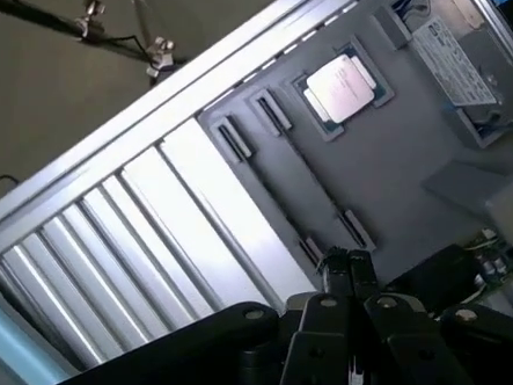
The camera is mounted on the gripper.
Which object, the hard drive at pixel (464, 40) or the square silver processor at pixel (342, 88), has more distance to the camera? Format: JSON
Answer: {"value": "square silver processor"}
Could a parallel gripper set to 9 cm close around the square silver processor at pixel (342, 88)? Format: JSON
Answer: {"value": true}
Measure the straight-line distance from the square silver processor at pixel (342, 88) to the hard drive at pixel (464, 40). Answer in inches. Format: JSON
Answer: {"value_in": 4.5}
